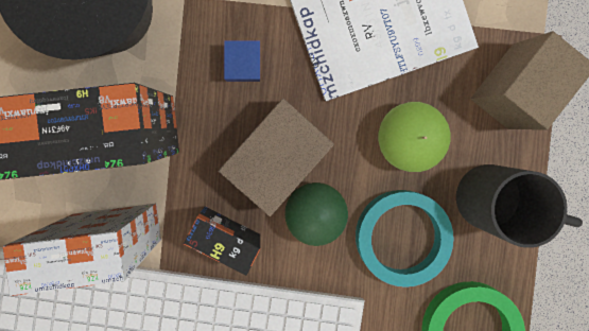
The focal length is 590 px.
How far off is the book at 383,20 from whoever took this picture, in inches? 25.1
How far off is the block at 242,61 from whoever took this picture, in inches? 23.9
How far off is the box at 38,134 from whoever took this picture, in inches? 17.4
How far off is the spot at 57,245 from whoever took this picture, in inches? 18.5
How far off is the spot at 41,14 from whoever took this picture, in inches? 20.0
